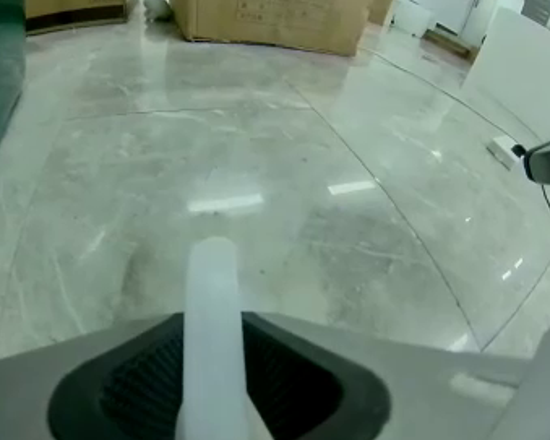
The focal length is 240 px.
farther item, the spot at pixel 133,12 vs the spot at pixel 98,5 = the spot at pixel 133,12
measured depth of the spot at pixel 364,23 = 649 mm
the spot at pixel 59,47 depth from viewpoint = 407 mm
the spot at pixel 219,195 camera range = 231 mm
